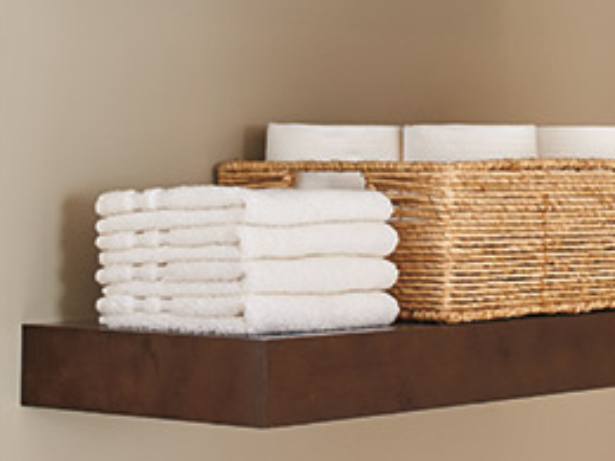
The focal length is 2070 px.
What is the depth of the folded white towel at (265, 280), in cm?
159.5
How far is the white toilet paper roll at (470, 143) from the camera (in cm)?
182.2
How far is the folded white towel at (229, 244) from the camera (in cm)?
159.8
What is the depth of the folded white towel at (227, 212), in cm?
159.0
